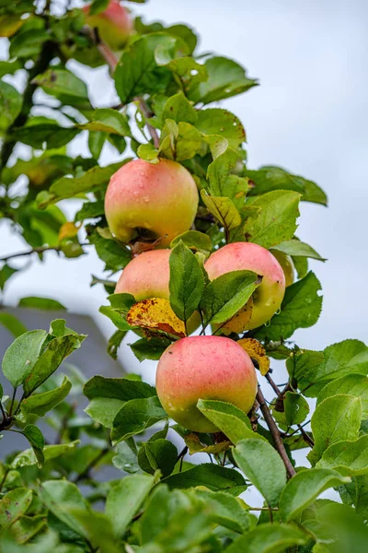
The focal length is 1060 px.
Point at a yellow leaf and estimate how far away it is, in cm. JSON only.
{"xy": [155, 317], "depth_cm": 76.7}
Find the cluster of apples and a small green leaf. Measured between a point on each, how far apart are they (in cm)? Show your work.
Cluster of apples: at (151, 276), depth ≈ 80.8 cm
Small green leaf: at (209, 478), depth ≈ 73.9 cm
Gap in the image plane ≈ 14.8 cm
Depth gap = 80.8 - 73.9 = 6.9 cm
Total distance = √(gap in the image plane² + depth gap²) = √(14.8² + 6.9²) = 16.3 cm
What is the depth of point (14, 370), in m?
0.760
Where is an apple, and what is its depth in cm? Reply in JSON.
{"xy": [204, 379], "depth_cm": 71.6}
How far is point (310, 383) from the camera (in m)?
0.826
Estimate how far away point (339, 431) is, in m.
0.731
